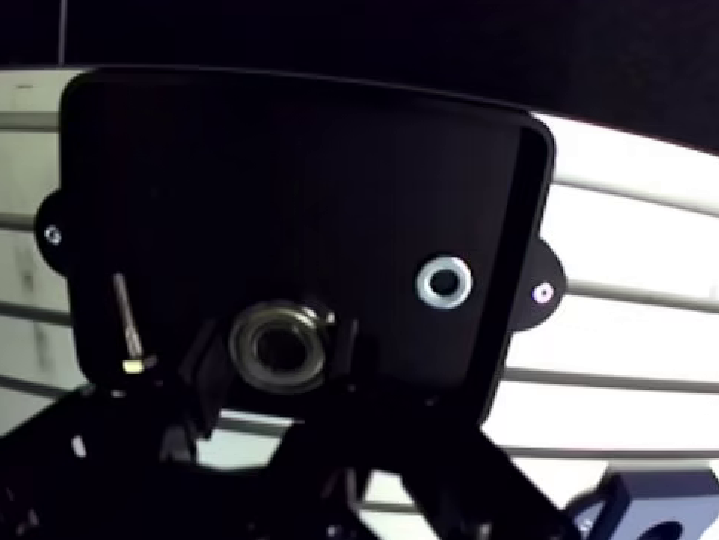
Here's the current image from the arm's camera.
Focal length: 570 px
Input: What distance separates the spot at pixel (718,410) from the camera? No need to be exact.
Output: About 0.28m.
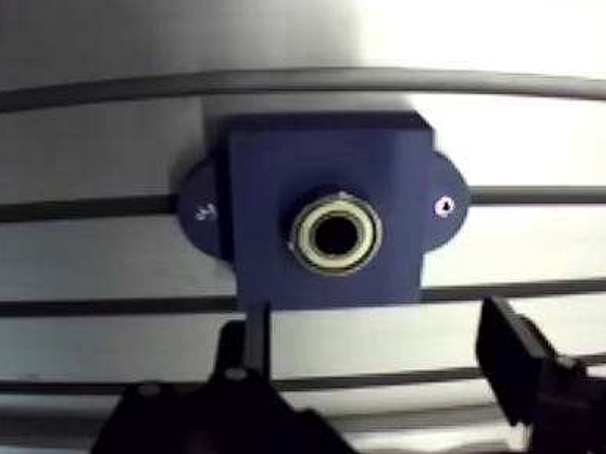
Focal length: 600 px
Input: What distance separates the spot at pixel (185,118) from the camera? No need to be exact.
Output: About 0.23m.
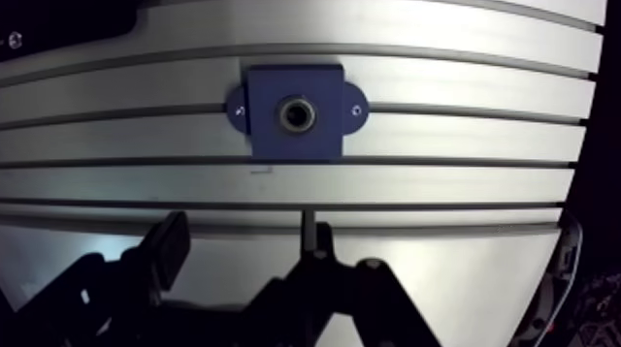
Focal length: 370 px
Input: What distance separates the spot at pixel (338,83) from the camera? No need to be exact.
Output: About 0.28m.
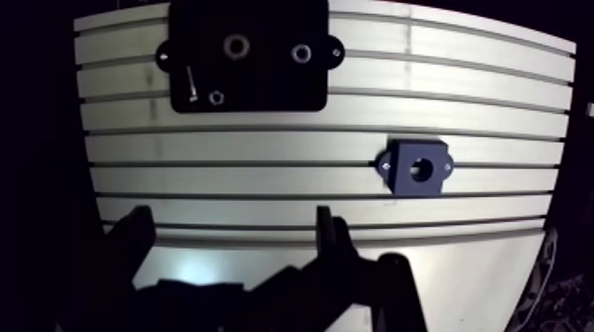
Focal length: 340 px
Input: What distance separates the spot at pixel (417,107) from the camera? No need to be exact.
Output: About 0.44m.
